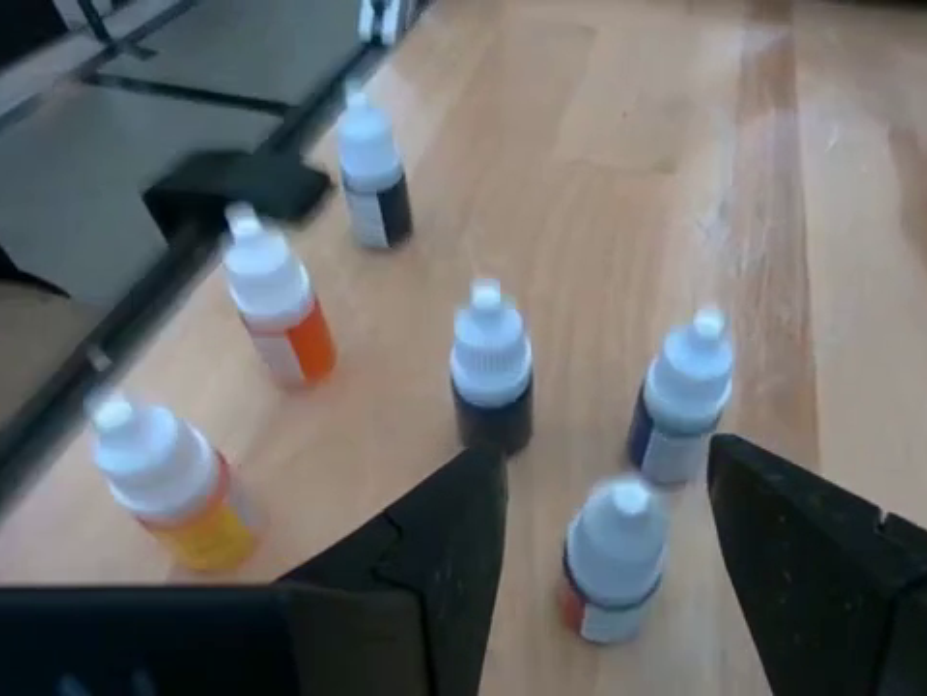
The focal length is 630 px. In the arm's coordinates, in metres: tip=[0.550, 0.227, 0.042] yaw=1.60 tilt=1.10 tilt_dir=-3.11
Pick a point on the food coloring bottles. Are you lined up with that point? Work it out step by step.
Food coloring bottles: at (489, 368)
Where the gripper would land if lowered vertically: (595, 558)
Offset right in the image ≈ -0.023 m
Offset up in the image ≈ 0.026 m
Image right, in the arm's axes = (cos(yaw), sin(yaw)) = (cos(1.60), sin(1.60)) = (-0.029, 1.000)
Image up, in the arm's axes = (-sin(yaw), cos(yaw)) = (-1.000, -0.029)
Move = offset right * image right + offset up * image up = -0.023 * (-0.029, 1.000) + 0.026 * (-1.000, -0.029) = (-0.025, -0.024) m
New position = tip + move = (0.550, 0.227) + (-0.025, -0.024) = (0.525, 0.203) m
Distance to move = sqrt((-0.025)^2 + (-0.024)^2) = 0.035 m
Lined up (within 0.02 m)? 0.035 >= 0.02, so no
